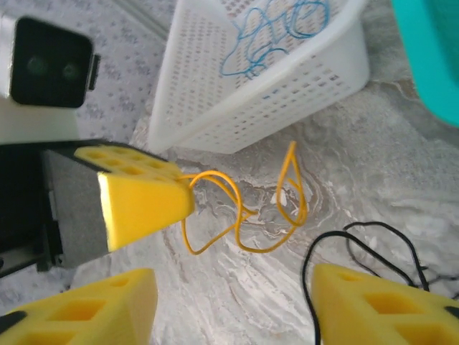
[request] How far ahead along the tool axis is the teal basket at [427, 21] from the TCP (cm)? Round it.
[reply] 8 centimeters
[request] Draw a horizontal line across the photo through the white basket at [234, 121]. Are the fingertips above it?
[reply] no
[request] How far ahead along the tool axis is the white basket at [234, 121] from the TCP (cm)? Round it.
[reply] 21 centimeters
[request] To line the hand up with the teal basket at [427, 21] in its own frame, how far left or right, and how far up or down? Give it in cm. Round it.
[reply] right by 9 centimeters; up by 8 centimeters
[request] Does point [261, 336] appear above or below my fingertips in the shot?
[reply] below
